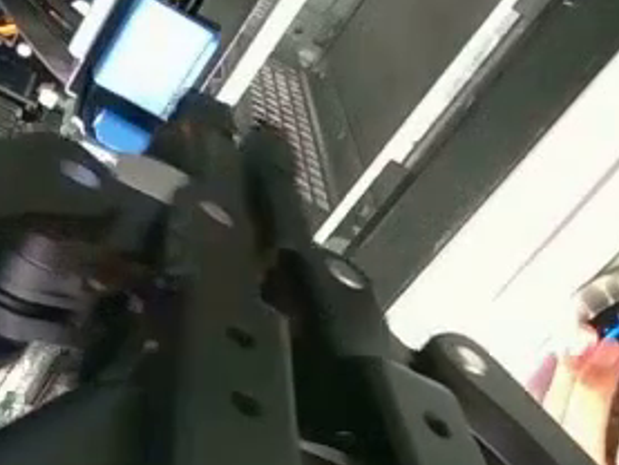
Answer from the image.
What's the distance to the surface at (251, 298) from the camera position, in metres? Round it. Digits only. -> 0.10
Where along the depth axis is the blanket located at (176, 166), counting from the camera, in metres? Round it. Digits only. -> no blanket visible
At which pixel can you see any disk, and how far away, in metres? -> (150, 57), 0.21 m
